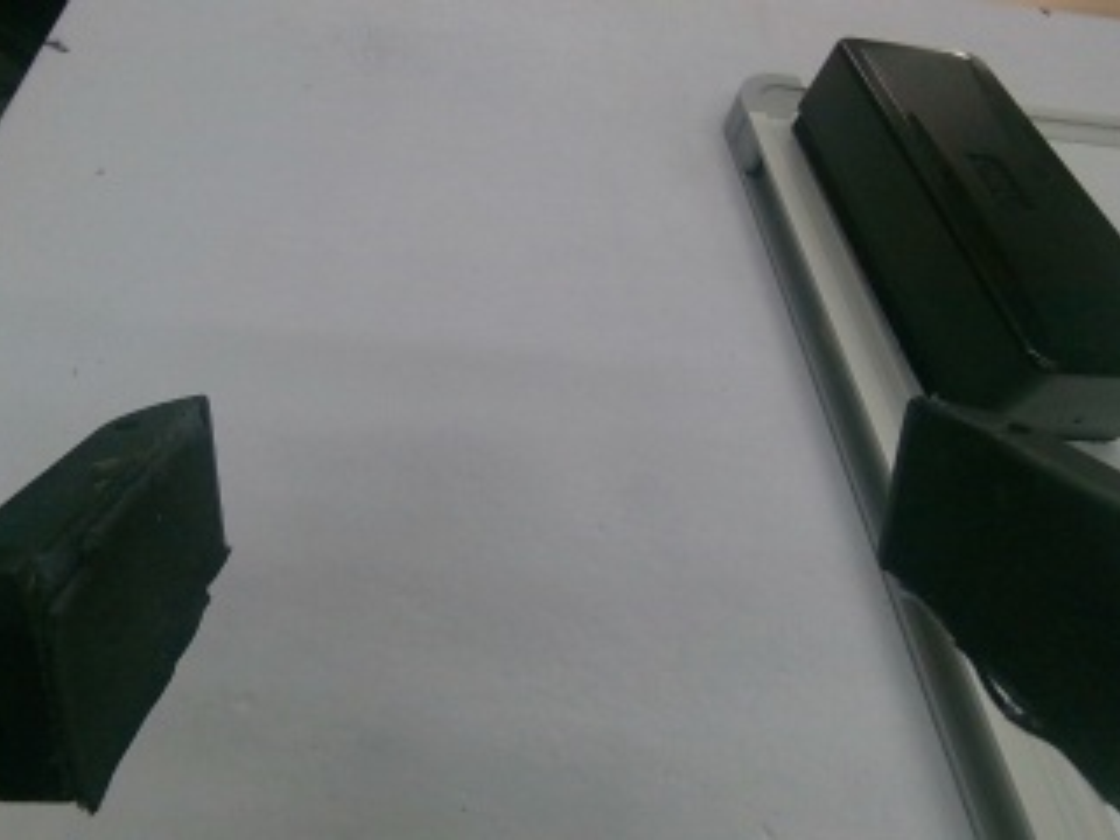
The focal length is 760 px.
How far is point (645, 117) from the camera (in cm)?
25.4
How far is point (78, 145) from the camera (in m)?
0.205
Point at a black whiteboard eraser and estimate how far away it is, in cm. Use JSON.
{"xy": [1048, 337], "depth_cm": 16.1}
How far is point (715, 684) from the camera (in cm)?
14.5
